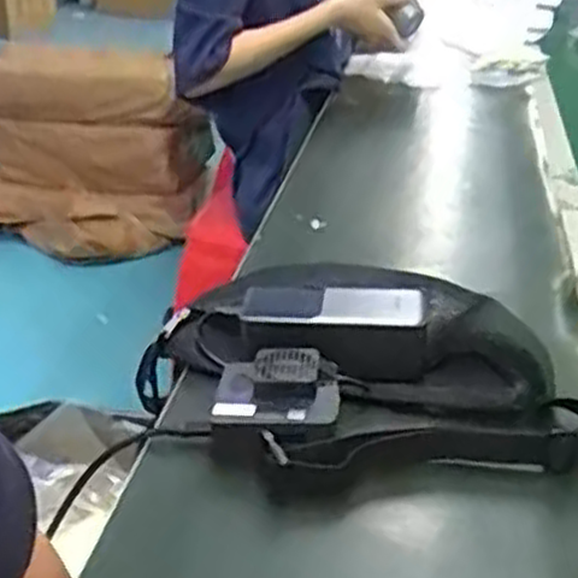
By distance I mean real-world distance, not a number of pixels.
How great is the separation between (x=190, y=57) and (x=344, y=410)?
0.84 metres

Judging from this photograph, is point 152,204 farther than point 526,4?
Yes

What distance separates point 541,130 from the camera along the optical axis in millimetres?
1184

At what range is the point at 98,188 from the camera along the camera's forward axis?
272.5cm

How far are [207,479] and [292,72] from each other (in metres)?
1.01

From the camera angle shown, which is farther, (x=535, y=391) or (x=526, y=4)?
(x=526, y=4)

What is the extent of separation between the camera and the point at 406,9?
4.782 ft

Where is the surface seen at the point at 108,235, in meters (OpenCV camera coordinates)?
(-0.513, -0.148, 2.632)

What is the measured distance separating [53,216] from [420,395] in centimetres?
223.2

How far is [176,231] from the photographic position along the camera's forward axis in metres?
2.69

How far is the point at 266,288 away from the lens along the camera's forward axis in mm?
658

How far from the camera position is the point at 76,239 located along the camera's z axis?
2.63 metres

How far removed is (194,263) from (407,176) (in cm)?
48.7

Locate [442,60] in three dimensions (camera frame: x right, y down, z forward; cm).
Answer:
(26.9, -39.5, 154.8)

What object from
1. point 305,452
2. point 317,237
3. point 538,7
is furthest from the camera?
point 538,7

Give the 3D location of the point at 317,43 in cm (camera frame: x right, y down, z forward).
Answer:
(4.8, -38.4, 143.5)

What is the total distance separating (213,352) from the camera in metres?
0.65

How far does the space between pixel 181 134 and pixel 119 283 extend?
22.76 inches

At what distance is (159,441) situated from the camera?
575mm

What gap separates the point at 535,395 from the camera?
22.29 inches

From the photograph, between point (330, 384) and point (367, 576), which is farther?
point (330, 384)

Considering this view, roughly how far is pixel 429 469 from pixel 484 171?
0.72 metres

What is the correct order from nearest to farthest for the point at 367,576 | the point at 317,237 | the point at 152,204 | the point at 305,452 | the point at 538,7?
the point at 367,576 → the point at 305,452 → the point at 317,237 → the point at 538,7 → the point at 152,204
